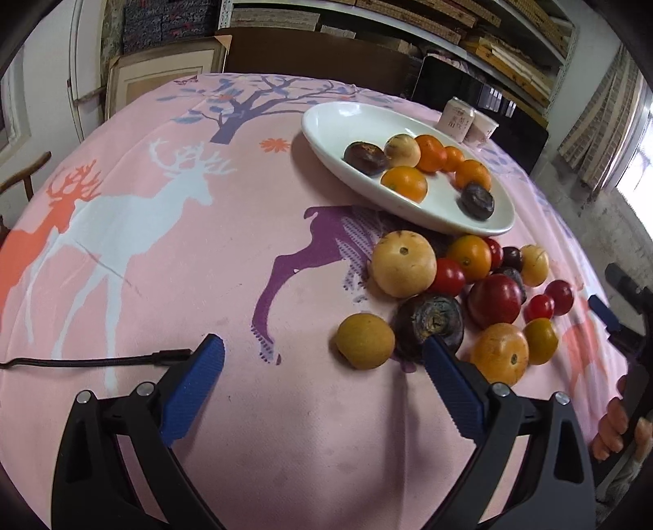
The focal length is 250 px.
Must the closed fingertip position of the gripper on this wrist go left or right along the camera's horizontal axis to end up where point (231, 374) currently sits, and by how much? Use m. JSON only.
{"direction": "left", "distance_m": 0.043}

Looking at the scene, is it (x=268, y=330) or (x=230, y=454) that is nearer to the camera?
(x=230, y=454)

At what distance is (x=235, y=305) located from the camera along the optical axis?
12.9 centimetres

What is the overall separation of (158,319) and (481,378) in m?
0.151

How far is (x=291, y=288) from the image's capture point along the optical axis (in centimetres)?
14.4

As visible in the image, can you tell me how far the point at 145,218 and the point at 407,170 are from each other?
0.201 metres

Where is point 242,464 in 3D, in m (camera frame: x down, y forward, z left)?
(0.086, 0.081, 0.035)

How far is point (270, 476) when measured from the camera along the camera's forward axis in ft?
0.265

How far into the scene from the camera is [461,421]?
68 millimetres

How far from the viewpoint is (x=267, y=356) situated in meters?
0.117

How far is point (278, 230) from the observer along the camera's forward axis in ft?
0.554

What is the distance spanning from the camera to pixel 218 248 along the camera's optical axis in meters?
0.148

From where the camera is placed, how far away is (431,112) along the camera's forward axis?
21.39 inches

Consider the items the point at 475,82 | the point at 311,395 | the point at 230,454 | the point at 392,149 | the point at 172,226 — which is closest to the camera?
the point at 230,454

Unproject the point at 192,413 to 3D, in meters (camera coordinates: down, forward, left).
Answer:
(0.054, 0.073, 0.048)

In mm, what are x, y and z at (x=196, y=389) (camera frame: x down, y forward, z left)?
(46, 79, 48)

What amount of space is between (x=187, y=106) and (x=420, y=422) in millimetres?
450

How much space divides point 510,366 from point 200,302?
182 millimetres

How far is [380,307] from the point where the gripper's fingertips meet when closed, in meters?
0.042

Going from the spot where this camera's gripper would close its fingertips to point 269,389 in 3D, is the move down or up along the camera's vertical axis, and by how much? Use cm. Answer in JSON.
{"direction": "down", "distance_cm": 2.2}

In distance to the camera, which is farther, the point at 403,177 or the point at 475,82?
the point at 475,82

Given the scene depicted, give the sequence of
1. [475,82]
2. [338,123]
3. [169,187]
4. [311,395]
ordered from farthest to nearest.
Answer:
[475,82], [338,123], [169,187], [311,395]

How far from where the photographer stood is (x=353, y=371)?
0.121m

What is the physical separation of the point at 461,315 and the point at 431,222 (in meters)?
0.070

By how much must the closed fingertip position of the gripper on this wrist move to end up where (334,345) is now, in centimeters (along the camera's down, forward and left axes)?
(0.6, -0.2, -0.6)

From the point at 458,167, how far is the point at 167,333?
320 mm
